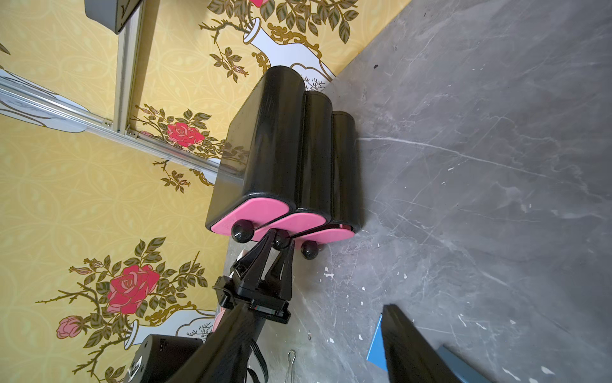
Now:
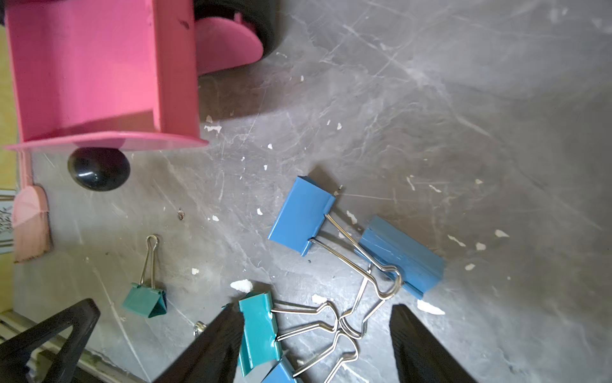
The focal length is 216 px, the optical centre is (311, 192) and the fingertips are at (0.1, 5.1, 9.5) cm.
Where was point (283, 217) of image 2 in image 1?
[375, 343]
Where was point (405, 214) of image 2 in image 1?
[464, 346]
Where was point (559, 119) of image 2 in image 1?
[555, 276]
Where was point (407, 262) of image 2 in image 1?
out of view
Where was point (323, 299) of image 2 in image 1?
out of view
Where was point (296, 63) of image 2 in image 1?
[374, 236]
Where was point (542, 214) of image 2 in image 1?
[575, 355]
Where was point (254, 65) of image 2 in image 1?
[350, 238]
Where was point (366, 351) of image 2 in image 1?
out of view
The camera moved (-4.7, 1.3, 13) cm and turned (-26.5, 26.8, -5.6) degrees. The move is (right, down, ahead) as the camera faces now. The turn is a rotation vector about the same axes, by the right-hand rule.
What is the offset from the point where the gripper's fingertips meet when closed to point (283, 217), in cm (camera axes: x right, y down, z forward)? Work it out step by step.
Same point in image 1: (375, 343)
Lens distortion: small
Without the rotation = (375, 343) rotated by (26.5, -26.8, 5.6) degrees = (260, 222)
Parallax in x = 260 - 283 = -23 px
Pixels from centre = 260 - 311 = -51 px
Depth = (focal length * move right - pixels from centre * move ahead) / parallax = (216 * (-4.7) - (-51) * 13) / (-23) = (-1015.2 - (-663)) / (-23) = -352.2 / (-23) = 15.3 cm
Right of the camera = (x - centre x) * depth / focal length = (283 - 311) * 15.3 / 216 = -2.0 cm
Down from the camera = (y - centre y) * depth / focal length = (217 - 192) * 15.3 / 216 = 1.8 cm
From the fingertips = (right, down, depth) - fingertips = (-2.0, 1.8, 15.3) - (0.1, 5.1, 9.5) = (-2.1, -3.3, 5.8) cm
Between the fingers? no
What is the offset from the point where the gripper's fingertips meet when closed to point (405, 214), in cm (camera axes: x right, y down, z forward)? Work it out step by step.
Same point in image 1: (464, 346)
Lens distortion: small
Without the rotation = (464, 346) rotated by (26.5, -26.8, 5.6) degrees = (323, 219)
Parallax in x = 323 - 405 = -82 px
Pixels from centre = 323 - 311 = 12 px
Depth = (focal length * move right - pixels from centre * move ahead) / parallax = (216 * (-4.7) - 12 * 13) / (-82) = (-1015.2 - 156) / (-82) = -1171.2 / (-82) = 14.3 cm
Right of the camera ≈ 6.3 cm
Down from the camera ≈ 1.3 cm
From the fingertips = (right, down, depth) - fingertips = (6.3, 1.3, 14.3) - (0.1, 5.1, 9.5) = (6.2, -3.8, 4.8) cm
Between the fingers? no
